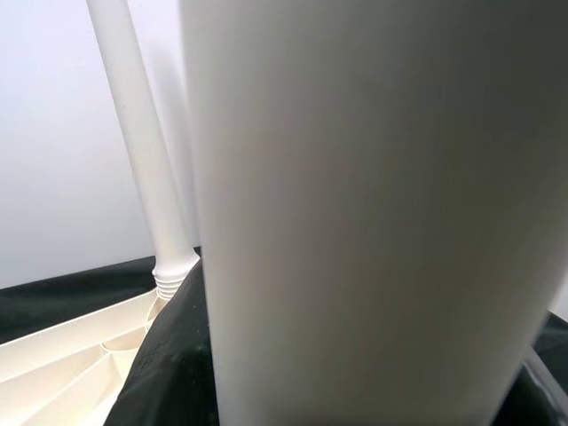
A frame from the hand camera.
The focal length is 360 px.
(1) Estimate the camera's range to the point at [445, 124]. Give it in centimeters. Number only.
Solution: 5
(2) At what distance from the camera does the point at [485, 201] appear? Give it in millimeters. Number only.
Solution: 49
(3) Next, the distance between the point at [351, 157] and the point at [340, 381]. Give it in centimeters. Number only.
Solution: 4
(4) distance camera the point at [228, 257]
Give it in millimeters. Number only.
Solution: 61
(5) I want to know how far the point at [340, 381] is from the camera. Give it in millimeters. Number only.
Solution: 62
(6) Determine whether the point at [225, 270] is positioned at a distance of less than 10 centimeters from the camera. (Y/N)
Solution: Y
